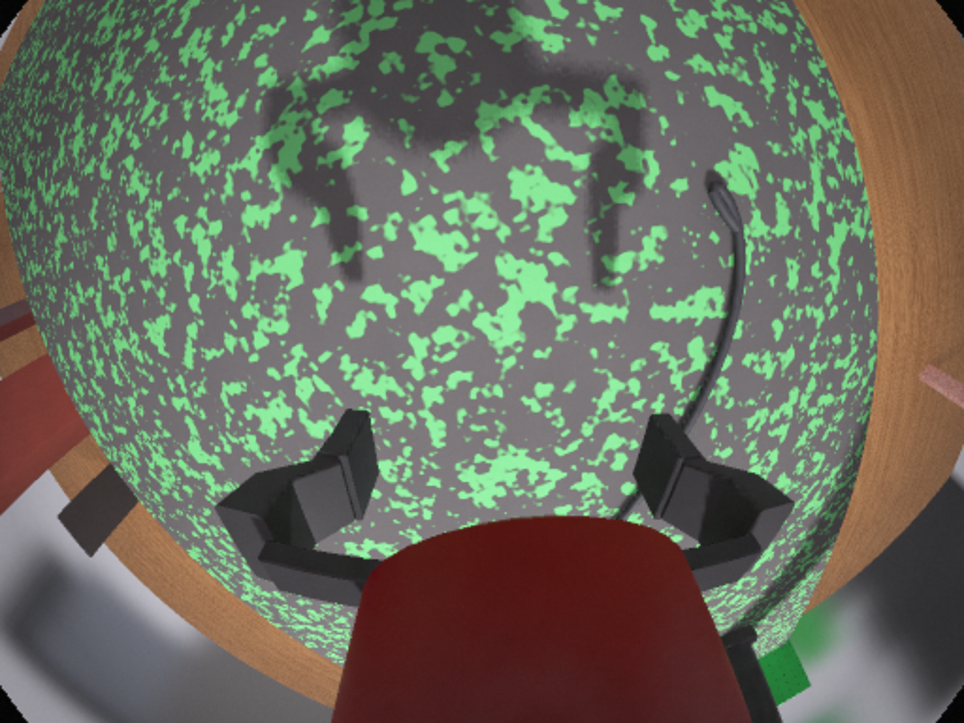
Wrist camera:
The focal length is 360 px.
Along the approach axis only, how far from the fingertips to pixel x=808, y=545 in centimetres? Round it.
Something like 4 centimeters.

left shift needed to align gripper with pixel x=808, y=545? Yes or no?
No.

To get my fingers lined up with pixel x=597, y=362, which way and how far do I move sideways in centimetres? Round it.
My estimate is 4 centimeters to the right.

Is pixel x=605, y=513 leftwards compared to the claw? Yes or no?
No.

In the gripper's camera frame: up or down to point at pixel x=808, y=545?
Down, as the camera sees it.

